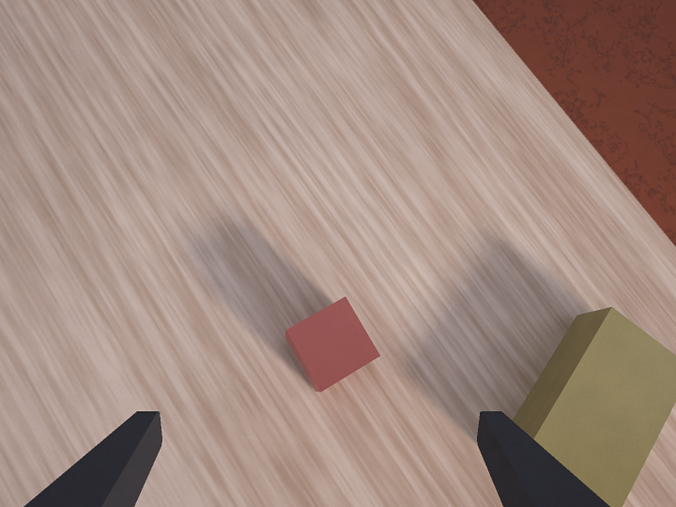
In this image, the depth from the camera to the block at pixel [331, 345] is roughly 0.215 m.
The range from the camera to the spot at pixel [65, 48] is 0.270 m.
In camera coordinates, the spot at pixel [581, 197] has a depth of 0.284 m.
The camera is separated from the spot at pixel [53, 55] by 0.268 m.
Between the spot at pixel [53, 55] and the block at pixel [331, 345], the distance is 0.219 m.
